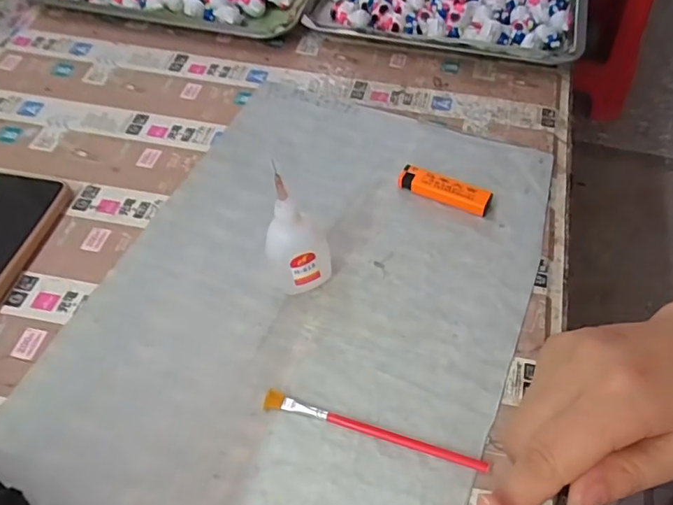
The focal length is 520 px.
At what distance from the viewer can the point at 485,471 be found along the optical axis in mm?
299

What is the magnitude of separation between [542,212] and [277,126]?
26.0cm

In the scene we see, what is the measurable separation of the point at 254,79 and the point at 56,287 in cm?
27.8

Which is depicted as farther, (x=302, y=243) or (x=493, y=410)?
(x=302, y=243)

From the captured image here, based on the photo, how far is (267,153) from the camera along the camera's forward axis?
1.633 ft

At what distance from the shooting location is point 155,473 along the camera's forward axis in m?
0.32

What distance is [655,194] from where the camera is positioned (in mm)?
1347

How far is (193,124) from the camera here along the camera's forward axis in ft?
1.73

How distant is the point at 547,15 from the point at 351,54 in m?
0.21

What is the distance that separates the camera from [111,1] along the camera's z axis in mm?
624

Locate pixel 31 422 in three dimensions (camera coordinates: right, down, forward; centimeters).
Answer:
(-19.3, 11.2, 35.1)

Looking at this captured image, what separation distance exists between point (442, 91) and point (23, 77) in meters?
0.42

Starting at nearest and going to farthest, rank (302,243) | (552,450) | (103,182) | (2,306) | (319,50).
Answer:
(552,450) < (302,243) < (2,306) < (103,182) < (319,50)

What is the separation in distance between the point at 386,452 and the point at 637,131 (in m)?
1.56

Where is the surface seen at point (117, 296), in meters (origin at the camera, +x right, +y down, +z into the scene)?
(-0.160, 0.036, 0.410)

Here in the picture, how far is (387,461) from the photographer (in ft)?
1.03

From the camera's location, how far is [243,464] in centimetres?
32.1

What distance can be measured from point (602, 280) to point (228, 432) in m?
1.08

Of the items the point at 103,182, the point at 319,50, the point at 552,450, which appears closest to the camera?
the point at 552,450

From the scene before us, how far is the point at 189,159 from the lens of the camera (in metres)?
0.50

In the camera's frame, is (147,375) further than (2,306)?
No

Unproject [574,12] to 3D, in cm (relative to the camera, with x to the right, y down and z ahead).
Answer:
(26.6, -26.2, 57.4)
